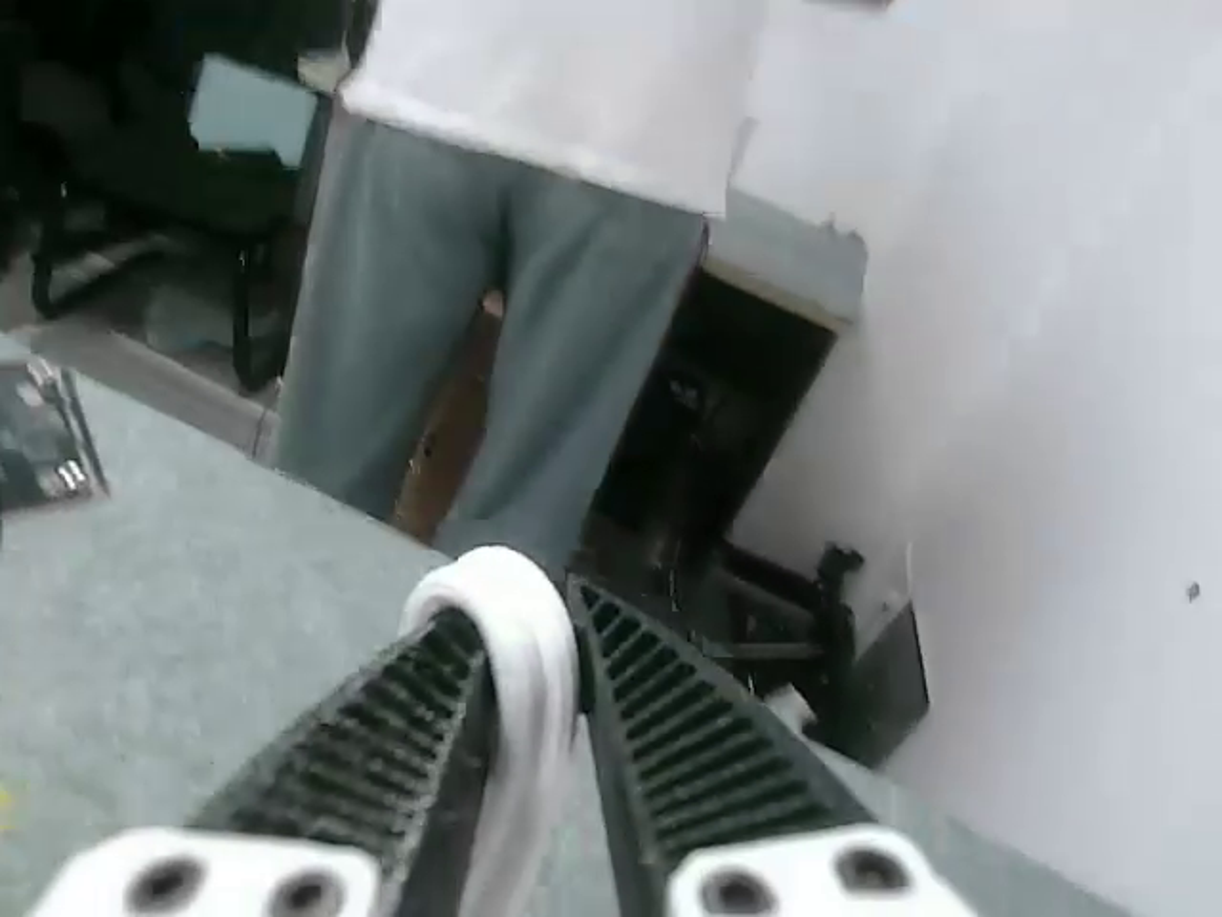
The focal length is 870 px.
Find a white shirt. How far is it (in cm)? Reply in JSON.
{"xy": [617, 94], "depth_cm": 81.0}
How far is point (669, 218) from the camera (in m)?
0.897
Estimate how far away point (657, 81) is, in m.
0.808
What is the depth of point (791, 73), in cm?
160.3
